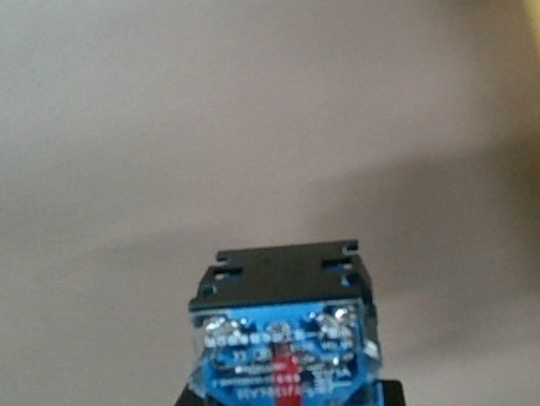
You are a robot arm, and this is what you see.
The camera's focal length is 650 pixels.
**quick q: the point at (44,292) under 100 mm from the cam? Yes or no?**
No

**From this vantage point, how far off is the point at (220,272)? Tell me briefly.**
That's 143 mm.

**Say the depth of the point at (327,270). Tell me briefly.**
Roughly 137 mm from the viewpoint.

**What's the range from the camera to the point at (15,400)? Tell me briefly.**
I'd say 262 mm.

**Estimate how far from the lens the point at (530,346) is. Tell me briefly.**
Roughly 230 mm from the viewpoint.

**How far away does the point at (416,245) sit from the point where this was shot? Tell me briefly.**
I'd estimate 218 mm.

**What's the distance to the point at (15,94) from the camera position? Tell me briefly.**
It's 211 mm away.

